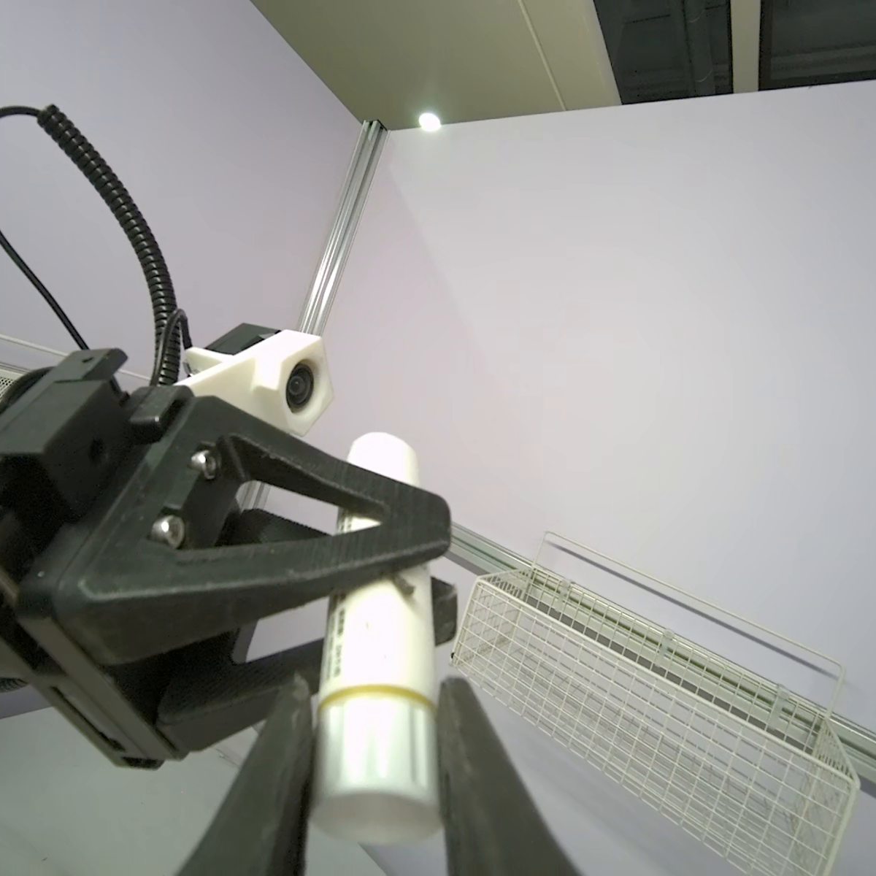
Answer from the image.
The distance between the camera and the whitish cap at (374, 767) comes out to 8.2 centimeters.
